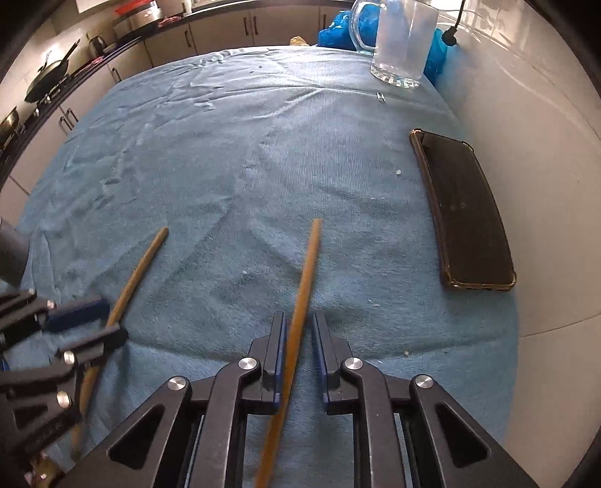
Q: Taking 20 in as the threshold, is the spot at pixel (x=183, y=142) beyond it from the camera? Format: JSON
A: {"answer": false}
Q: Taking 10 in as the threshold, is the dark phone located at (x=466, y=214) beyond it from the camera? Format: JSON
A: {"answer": false}
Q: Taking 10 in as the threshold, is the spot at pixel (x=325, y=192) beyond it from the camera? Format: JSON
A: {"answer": false}
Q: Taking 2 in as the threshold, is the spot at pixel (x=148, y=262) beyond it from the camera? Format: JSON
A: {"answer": true}
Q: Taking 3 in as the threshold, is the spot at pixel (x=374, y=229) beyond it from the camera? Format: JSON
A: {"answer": true}
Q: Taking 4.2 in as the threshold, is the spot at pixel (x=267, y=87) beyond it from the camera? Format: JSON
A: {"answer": true}
